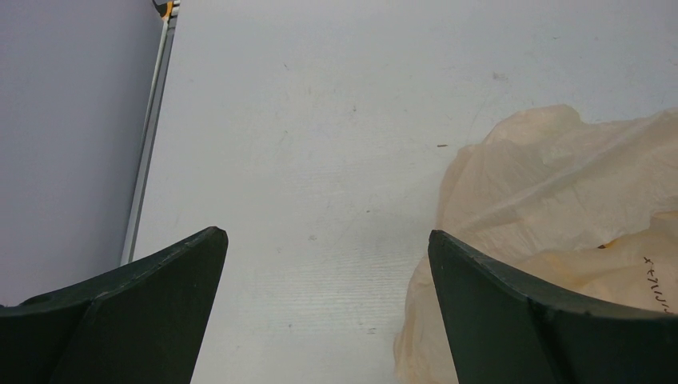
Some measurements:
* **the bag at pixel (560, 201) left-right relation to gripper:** right
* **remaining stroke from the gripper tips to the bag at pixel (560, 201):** 1.6 inches
